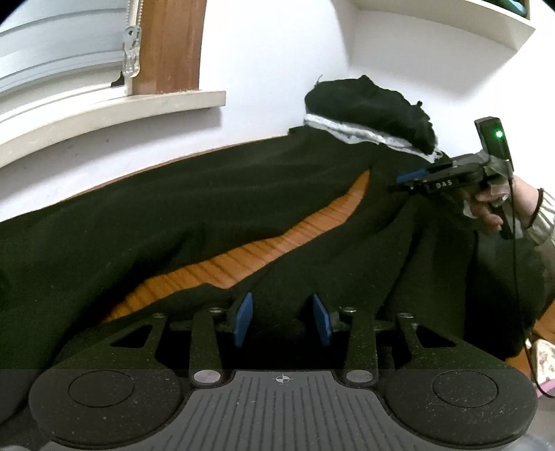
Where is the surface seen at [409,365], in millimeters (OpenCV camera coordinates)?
(34, 36, 61)

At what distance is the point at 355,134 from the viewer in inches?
23.06

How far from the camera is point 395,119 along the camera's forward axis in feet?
1.663

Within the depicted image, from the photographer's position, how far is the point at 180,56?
0.992 ft

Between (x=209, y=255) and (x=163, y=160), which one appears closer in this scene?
(x=209, y=255)

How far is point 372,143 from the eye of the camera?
54.0 cm

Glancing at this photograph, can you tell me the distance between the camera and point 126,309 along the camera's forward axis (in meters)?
0.152

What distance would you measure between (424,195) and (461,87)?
1.923 ft

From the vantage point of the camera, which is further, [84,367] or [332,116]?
[332,116]

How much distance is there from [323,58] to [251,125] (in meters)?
0.322

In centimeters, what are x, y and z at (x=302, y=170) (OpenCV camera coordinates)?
(2.5, -9.8, 37.4)

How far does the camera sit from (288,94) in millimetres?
568

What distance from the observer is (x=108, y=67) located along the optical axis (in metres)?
0.283

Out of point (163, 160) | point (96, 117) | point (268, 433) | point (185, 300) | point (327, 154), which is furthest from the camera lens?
point (327, 154)

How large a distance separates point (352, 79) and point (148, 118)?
618mm

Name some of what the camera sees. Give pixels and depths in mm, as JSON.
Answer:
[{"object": "white wall", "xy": [277, 69], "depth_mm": 499}, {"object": "dark green garment", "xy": [173, 215], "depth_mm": 222}]

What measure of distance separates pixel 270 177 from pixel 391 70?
2.188 feet

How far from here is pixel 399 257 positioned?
0.205 meters
